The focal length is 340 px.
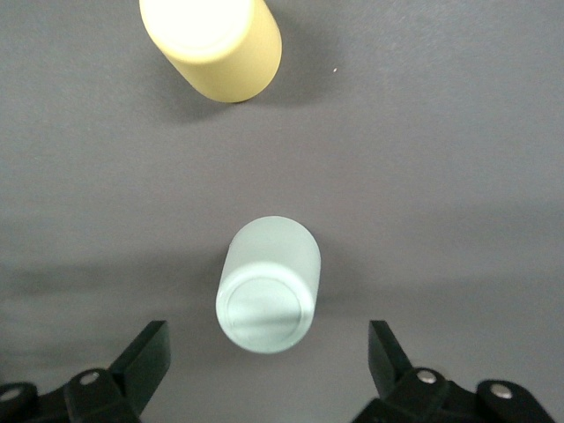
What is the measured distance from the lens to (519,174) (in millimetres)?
259

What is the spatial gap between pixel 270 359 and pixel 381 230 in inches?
5.67

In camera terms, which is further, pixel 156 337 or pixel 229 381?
pixel 229 381

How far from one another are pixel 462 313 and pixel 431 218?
87mm

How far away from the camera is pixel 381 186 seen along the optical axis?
0.26 meters

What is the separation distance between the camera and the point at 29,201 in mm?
267

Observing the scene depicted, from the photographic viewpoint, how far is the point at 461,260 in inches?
10.75

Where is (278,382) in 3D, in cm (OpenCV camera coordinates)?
(-0.5, 14.9, 29.6)

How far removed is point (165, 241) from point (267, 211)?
86mm

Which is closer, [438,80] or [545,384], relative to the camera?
[438,80]

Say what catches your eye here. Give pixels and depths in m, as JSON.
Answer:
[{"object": "yellow cup", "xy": [216, 45], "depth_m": 0.167}, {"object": "green cup", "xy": [266, 285], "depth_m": 0.189}]

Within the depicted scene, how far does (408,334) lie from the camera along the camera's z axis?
28.6 cm

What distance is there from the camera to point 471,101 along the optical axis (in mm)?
249

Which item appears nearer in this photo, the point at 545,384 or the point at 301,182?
the point at 301,182

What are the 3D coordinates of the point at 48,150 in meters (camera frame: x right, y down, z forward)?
(-0.182, -0.048, 0.260)

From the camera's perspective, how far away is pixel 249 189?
264 millimetres

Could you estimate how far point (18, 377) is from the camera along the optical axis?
29.7 cm

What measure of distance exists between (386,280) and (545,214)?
13.4cm
